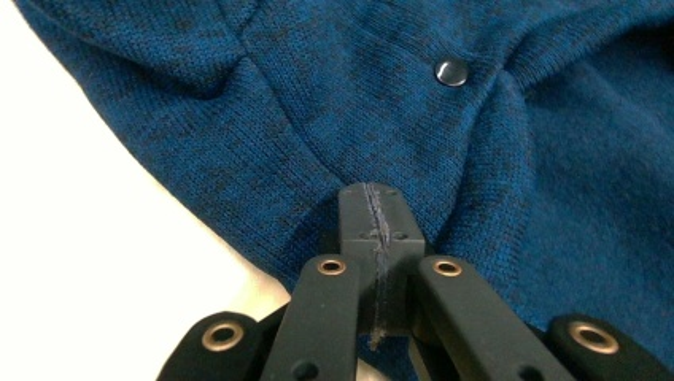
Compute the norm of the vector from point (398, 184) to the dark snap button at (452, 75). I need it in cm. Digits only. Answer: 6.9
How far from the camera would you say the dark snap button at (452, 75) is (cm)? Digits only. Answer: 15.5
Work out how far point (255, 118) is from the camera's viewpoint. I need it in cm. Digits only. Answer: 13.4
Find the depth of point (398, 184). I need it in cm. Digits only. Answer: 11.9
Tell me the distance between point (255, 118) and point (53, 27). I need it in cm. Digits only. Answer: 9.2
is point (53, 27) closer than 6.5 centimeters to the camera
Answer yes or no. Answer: no
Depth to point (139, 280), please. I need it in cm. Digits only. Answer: 11.5
